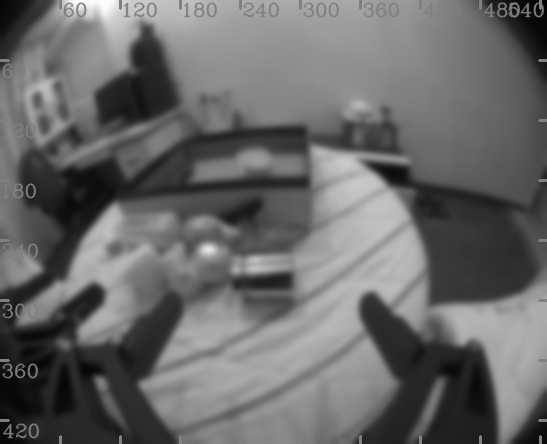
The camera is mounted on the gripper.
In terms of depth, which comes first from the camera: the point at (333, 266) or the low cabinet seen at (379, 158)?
The point at (333, 266).
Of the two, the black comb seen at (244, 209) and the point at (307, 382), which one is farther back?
The black comb seen at (244, 209).
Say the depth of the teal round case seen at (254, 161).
302 mm.
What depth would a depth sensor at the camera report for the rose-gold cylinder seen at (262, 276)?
167 mm.
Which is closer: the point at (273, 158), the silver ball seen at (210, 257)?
The silver ball seen at (210, 257).
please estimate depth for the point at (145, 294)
202 mm.
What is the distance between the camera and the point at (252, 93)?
1179 mm.
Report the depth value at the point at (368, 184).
301 mm.
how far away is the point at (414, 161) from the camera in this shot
1285 mm.
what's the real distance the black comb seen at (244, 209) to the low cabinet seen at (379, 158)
1099 mm.
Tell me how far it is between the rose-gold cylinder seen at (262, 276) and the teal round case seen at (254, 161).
197 mm.
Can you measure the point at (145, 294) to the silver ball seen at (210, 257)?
98 mm.
